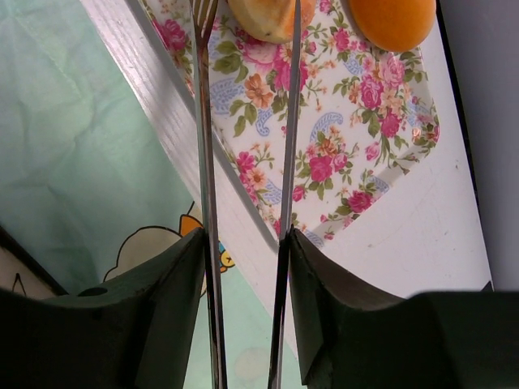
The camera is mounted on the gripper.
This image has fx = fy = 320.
The floral tray at column 324, row 163 is the target; the vertical direction the small pale roll at column 263, row 16 needs to travel in the image is down.
Horizontal direction the floral tray at column 324, row 163 must be moved in the image to align with the gripper: left.
